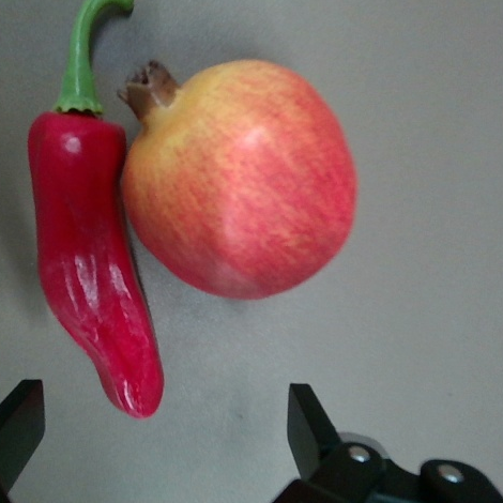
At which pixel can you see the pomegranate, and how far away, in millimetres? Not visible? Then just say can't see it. (243, 178), 109 millimetres
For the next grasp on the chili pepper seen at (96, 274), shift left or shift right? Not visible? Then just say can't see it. Going by the photo, left.
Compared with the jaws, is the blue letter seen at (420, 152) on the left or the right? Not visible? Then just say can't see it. can't see it
